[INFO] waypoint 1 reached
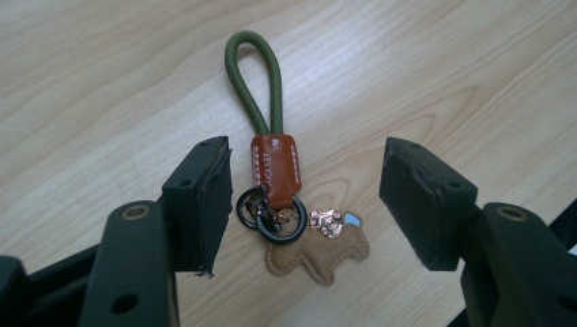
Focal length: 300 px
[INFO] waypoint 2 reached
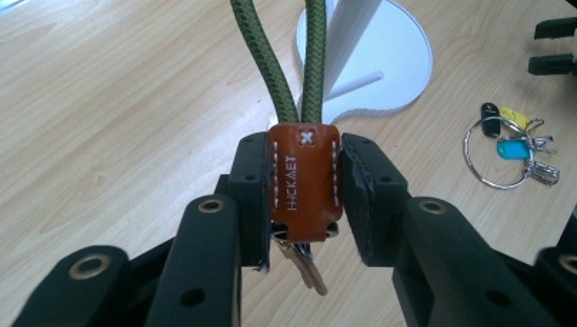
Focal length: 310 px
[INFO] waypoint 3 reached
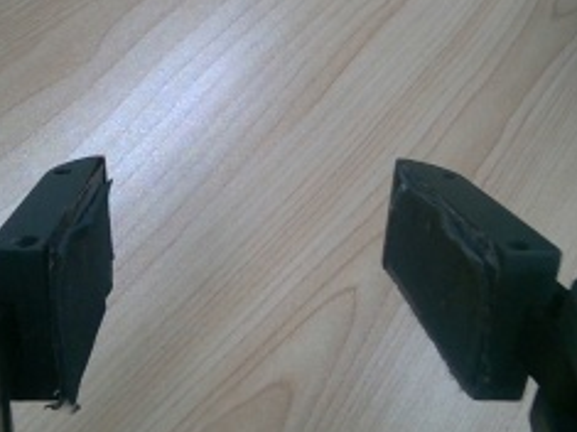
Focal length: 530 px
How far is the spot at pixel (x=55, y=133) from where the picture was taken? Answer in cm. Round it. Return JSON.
{"value_cm": 17}
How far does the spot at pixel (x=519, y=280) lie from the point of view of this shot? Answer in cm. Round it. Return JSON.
{"value_cm": 8}
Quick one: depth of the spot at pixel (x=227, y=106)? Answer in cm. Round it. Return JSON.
{"value_cm": 19}
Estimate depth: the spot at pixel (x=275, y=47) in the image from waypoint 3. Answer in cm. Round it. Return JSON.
{"value_cm": 21}
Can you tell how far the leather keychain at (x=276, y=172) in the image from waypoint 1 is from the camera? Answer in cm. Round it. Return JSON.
{"value_cm": 16}
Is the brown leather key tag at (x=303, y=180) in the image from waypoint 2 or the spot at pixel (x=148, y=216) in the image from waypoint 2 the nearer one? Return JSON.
{"value": "brown leather key tag at (x=303, y=180) in the image from waypoint 2"}
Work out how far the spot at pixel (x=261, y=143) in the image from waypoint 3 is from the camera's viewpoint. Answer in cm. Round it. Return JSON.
{"value_cm": 19}
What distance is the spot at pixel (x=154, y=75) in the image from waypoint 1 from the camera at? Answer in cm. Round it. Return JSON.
{"value_cm": 17}
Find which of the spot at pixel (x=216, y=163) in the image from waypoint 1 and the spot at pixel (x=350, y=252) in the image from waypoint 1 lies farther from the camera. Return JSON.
{"value": "spot at pixel (x=350, y=252) in the image from waypoint 1"}
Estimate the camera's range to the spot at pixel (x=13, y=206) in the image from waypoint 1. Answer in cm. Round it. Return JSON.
{"value_cm": 15}
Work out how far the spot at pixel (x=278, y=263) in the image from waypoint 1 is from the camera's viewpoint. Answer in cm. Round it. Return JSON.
{"value_cm": 16}
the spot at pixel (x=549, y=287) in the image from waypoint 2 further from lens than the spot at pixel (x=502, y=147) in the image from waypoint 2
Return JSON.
{"value": false}
